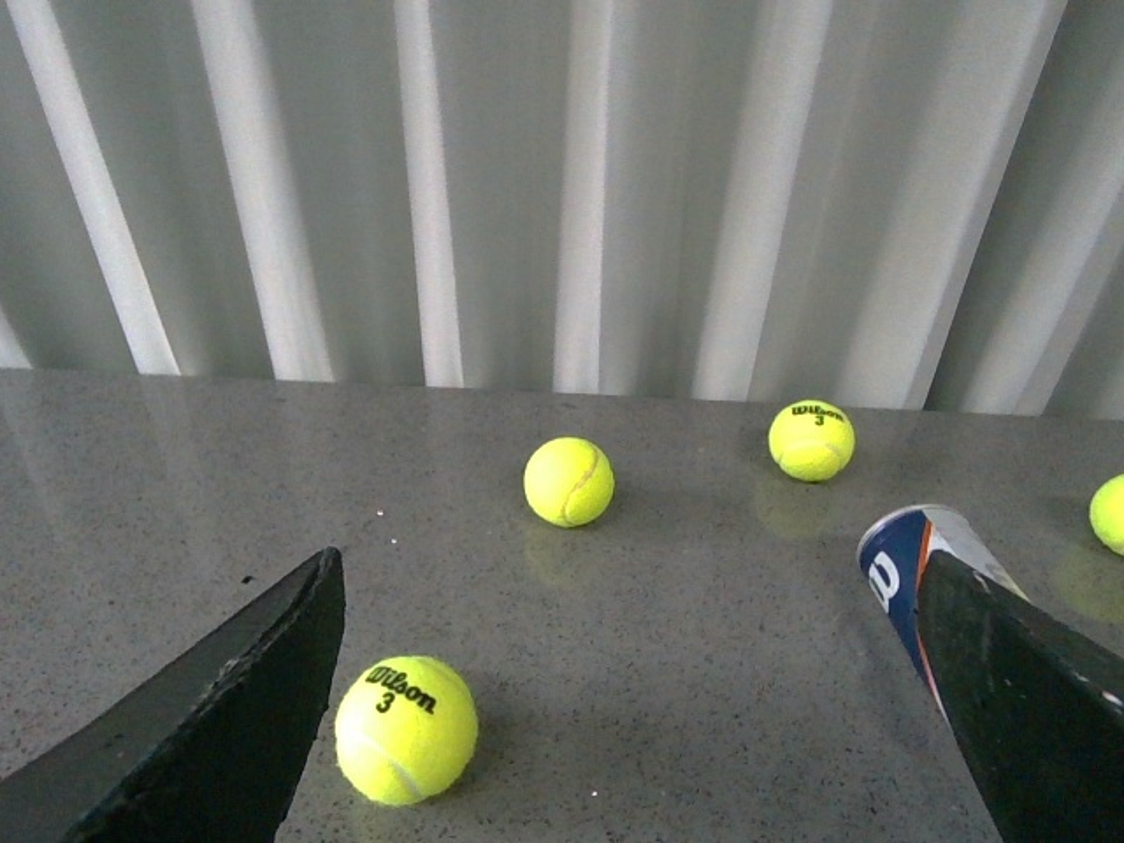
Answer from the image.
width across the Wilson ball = 7 cm
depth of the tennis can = 39 cm
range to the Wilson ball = 31 cm
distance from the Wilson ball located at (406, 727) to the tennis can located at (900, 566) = 28 cm
